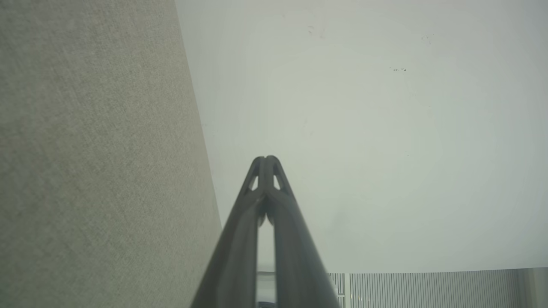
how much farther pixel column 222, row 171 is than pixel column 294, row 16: 11.2 inches
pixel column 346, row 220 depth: 37.9 inches
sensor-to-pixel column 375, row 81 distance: 23.4 inches
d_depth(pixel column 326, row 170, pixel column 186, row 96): 17.3 inches
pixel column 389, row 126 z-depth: 26.8 inches
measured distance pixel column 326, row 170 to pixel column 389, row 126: 10.1 inches
